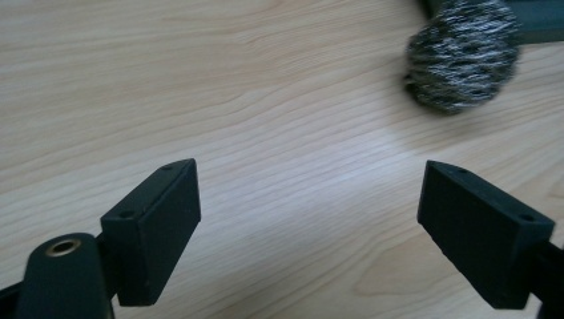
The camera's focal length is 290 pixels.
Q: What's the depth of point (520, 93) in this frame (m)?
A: It's 0.202 m away.
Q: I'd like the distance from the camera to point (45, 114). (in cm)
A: 16.9 cm from the camera.
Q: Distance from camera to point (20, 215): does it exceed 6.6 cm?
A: yes
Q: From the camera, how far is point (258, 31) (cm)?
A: 22.1 cm from the camera.
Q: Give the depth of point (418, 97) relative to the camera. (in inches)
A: 7.4 in from the camera.
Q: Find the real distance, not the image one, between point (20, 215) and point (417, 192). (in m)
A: My estimate is 0.203 m.
